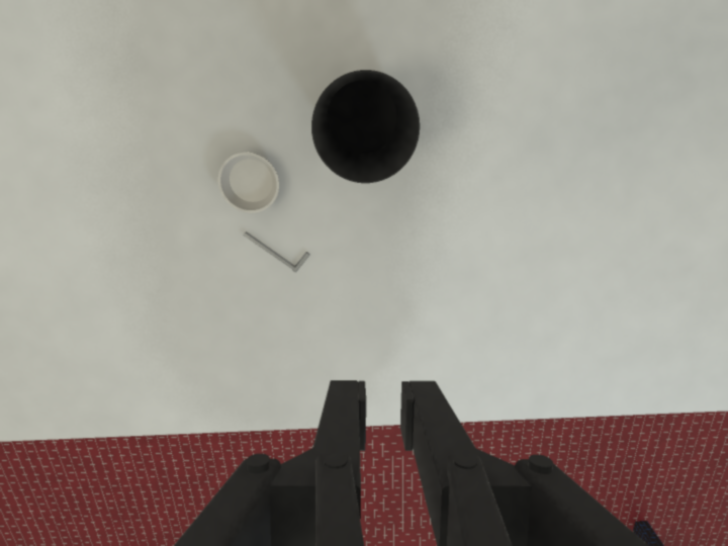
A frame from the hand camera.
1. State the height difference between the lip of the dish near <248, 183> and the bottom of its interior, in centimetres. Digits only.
1.0
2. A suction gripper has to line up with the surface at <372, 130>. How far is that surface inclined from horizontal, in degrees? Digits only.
0
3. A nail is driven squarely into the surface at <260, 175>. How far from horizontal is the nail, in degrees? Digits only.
90
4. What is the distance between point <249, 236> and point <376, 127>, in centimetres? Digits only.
15.2
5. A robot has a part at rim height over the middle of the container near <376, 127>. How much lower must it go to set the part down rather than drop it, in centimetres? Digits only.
10.7
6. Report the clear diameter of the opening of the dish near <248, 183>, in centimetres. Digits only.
4.8
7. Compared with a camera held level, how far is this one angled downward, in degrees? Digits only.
68
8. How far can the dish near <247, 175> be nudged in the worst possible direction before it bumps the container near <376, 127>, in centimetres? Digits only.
5.4
